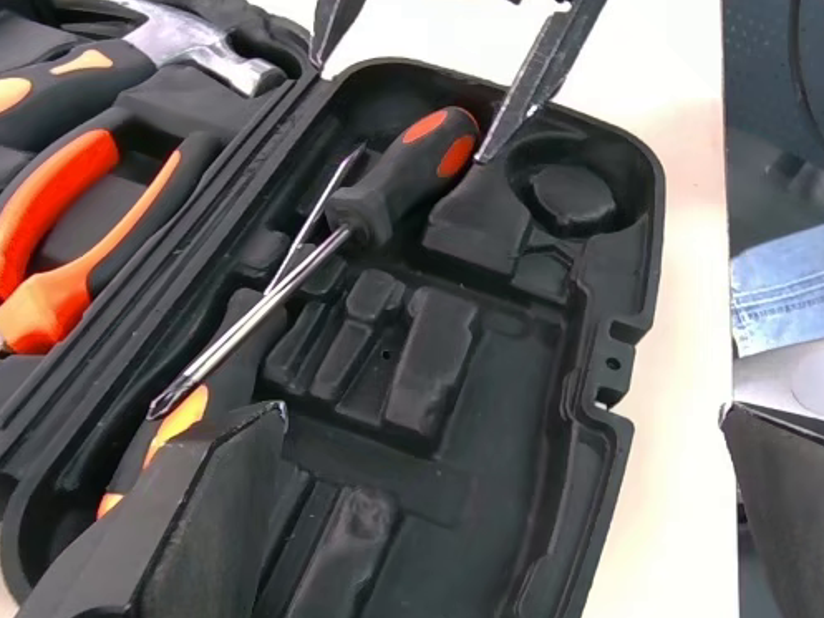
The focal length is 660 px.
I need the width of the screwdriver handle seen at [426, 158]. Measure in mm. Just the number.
24

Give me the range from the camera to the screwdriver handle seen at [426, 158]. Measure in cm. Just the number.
23.8

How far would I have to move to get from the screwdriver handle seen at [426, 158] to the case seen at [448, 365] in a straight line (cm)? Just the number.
8.9

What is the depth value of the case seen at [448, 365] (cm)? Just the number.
19.4

